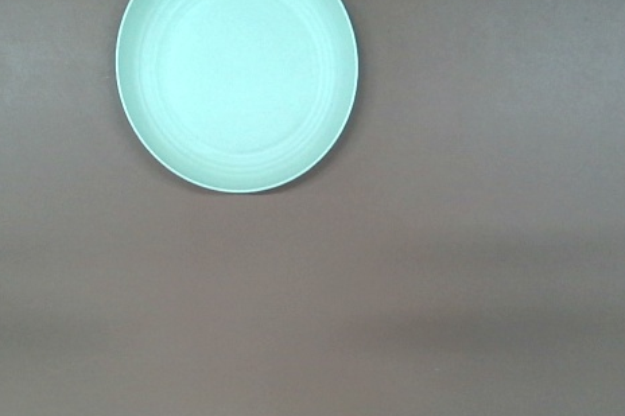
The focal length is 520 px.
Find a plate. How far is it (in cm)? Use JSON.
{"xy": [239, 65], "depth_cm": 50.5}
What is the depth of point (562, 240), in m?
0.55
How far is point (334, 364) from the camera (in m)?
0.59
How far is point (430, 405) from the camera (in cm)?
59.7
